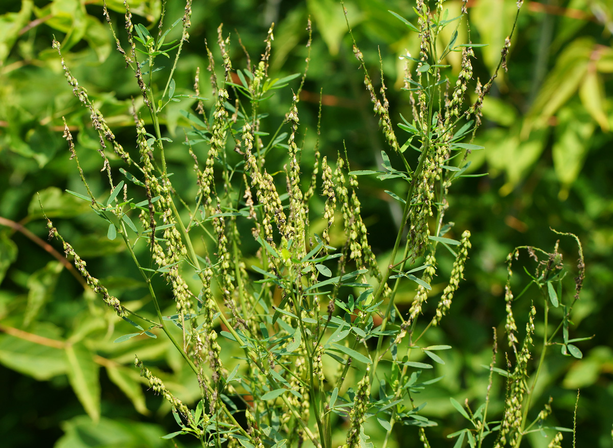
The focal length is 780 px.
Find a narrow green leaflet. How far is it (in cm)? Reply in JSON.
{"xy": [84, 377], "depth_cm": 66.9}
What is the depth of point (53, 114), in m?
0.616
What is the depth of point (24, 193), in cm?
80.6
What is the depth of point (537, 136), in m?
0.761
